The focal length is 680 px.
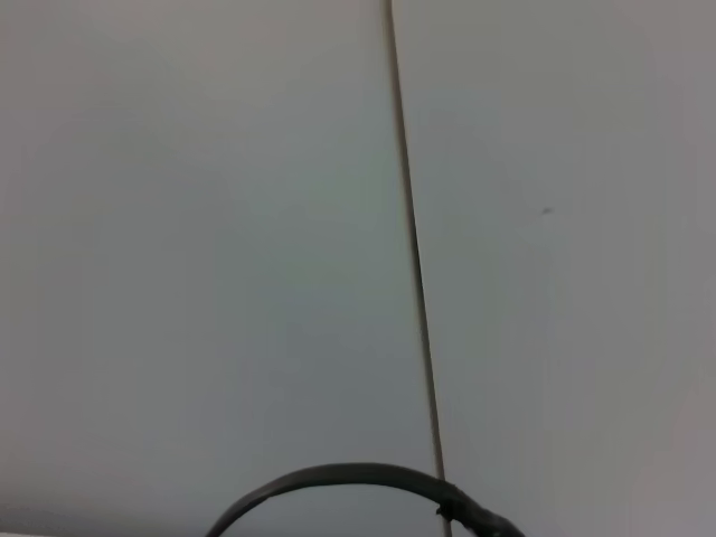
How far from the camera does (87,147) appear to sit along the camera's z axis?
0.498m

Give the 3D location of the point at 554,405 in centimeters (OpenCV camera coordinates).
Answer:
(11.3, 8.1, 40.6)

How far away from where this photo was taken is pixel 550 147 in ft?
1.262

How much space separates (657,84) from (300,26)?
21.7 cm

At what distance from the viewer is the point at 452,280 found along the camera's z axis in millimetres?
414

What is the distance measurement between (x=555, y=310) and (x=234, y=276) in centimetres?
21.9

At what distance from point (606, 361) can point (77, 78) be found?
408mm

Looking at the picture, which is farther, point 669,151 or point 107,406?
point 107,406

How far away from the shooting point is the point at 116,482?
53.1cm

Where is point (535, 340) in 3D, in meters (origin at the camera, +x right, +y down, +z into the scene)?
(0.101, 0.042, 0.404)

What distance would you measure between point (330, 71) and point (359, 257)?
120 millimetres

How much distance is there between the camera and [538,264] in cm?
39.6

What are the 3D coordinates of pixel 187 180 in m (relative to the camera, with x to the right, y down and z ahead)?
(-0.125, -0.063, 0.477)

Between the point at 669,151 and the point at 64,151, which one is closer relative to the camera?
the point at 669,151

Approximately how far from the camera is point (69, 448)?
54.2 centimetres

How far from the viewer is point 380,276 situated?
437 millimetres

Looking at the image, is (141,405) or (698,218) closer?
(698,218)

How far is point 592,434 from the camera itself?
0.405 m

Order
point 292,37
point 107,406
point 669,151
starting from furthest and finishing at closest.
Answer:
point 107,406
point 292,37
point 669,151

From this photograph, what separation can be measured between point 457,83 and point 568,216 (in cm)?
10.0

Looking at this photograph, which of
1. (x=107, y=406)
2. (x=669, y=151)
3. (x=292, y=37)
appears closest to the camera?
(x=669, y=151)

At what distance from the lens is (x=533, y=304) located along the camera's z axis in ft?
1.314

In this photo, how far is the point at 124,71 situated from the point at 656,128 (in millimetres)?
350
